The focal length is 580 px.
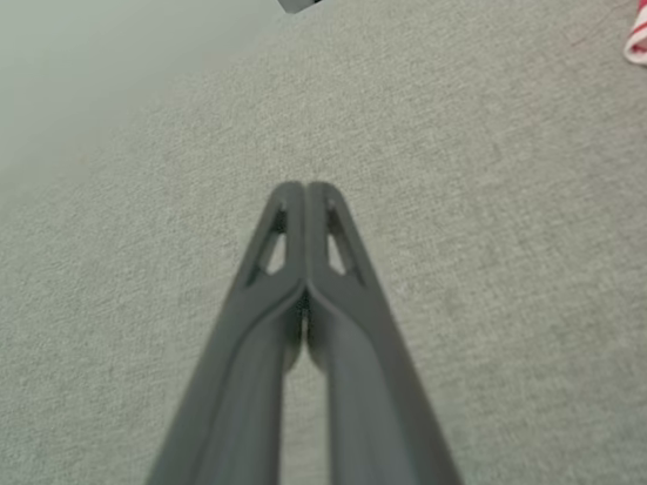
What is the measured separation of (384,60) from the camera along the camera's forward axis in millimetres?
279

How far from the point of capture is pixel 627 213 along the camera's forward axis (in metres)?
0.171

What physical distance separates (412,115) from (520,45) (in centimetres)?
5.4

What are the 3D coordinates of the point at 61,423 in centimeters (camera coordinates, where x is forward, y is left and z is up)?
(23.1, 10.2, -6.9)

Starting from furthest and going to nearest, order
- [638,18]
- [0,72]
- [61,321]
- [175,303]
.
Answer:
1. [0,72]
2. [61,321]
3. [175,303]
4. [638,18]

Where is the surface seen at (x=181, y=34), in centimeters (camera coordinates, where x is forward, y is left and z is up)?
(69.6, 18.0, 26.2)

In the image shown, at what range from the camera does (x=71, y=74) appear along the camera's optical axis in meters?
0.727

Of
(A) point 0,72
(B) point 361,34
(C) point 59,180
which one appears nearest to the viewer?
(B) point 361,34

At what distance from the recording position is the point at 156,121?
1.225 feet

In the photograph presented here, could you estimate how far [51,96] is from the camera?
29.62 inches

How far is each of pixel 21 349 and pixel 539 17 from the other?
280 mm

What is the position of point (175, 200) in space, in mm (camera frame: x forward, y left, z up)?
(291, 76, 22)

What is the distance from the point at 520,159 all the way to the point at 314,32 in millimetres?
197

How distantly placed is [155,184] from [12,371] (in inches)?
4.44

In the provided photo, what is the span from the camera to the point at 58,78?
2.400ft

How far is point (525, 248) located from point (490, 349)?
0.034 metres

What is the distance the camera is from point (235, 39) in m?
0.703

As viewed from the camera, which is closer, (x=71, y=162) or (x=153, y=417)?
(x=153, y=417)

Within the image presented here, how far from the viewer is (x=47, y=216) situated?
0.361 meters

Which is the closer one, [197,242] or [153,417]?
[153,417]

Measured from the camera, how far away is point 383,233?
0.684ft

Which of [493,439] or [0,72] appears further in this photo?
[0,72]

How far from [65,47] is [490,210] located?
678mm
